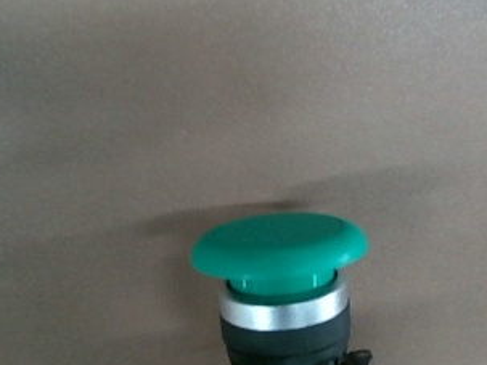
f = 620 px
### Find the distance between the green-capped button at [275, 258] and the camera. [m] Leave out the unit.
0.131

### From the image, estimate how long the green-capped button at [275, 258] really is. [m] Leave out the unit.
0.037

